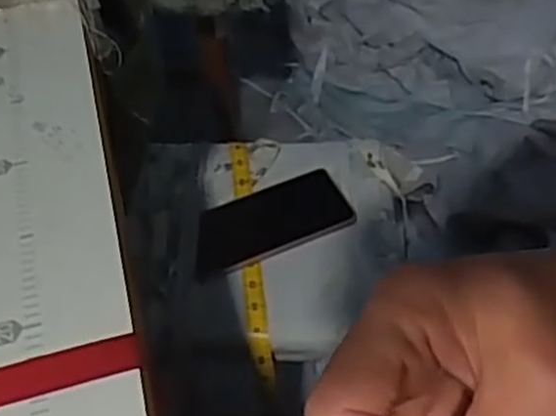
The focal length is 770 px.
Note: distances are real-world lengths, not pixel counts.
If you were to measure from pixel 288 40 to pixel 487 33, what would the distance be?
1.447 ft

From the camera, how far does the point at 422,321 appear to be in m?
0.228

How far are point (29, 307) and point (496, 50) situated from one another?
4.461ft

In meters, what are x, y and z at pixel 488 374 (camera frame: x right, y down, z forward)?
(0.058, 0.046, 0.220)

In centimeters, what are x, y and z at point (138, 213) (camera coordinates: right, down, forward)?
(-13.7, 0.5, 76.2)

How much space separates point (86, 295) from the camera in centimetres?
32.6

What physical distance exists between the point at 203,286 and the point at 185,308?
0.099ft

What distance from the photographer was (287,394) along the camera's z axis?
875 millimetres

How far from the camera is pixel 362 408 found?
0.222m

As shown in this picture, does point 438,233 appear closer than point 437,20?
Yes

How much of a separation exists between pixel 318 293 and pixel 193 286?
113mm

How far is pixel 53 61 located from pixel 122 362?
0.211 metres

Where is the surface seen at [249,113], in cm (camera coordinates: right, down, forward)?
(-5.7, -19.0, 155.1)

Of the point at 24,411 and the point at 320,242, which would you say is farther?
the point at 320,242

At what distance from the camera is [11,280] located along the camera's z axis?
33.6 centimetres

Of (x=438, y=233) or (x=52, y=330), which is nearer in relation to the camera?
(x=52, y=330)

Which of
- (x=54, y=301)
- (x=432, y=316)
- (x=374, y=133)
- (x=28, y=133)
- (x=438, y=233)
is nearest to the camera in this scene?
(x=432, y=316)

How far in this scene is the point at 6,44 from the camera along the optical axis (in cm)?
45.3

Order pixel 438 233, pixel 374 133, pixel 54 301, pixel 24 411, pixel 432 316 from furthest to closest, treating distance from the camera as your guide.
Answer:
pixel 374 133, pixel 438 233, pixel 54 301, pixel 24 411, pixel 432 316

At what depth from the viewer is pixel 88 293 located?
0.326 m

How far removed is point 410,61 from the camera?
5.207 feet

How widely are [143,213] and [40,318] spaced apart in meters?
0.447

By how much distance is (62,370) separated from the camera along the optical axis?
30.3cm
